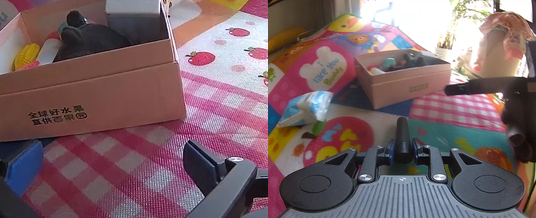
### Any idea how far the dark soft toy at 93,41 is from the pink box at 85,102, in centimetres? No need to be exact.
I'd say 5 cm.

### Depth to the pink box at 85,102, please. Give it in centimetres. No need to be exact.
It's about 21 cm away.

### Could you estimate how far point 259,184 is from the camera, in centimetres? No need to be exact.
Looks like 9 cm.

### how far away is the dark soft toy at 93,41 from the camera in this shot
Give it in centimetres. No need to be exact.
22 cm.

### Point 2,119 closer than 17 cm to the lens? Yes or no?
No.

### What depth does the camera see the bright play mat at 240,110 at, in centimetres? No need to be exact.
I'd say 22 cm.

### In this picture, how far from the camera is point 95,11, in centimetres? No need to be exact.
Depth: 36 cm.

